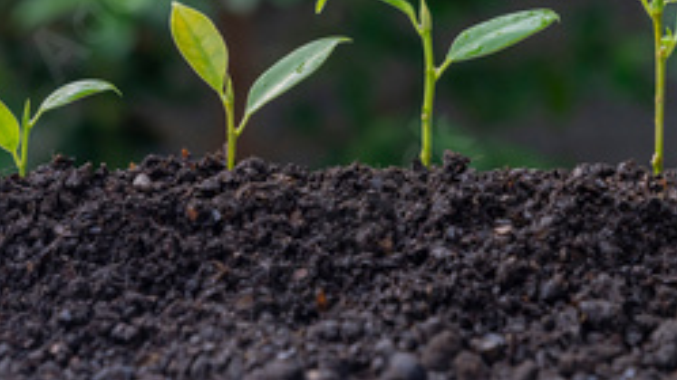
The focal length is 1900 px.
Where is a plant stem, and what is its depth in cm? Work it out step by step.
Location: (659, 88)
Edges: (659, 9), (659, 175)
Size in pixels = 175 - 9 = 166 px
Physical size: about 4.5 cm
Depth = focal length * physical size / size in pixels = 1900 * 4.5 / 166 = 51.5 cm
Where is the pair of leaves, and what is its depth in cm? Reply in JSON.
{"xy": [466, 39], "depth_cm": 53.1}
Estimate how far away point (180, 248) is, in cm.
51.2
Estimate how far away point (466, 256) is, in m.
0.500
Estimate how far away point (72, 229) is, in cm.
52.3
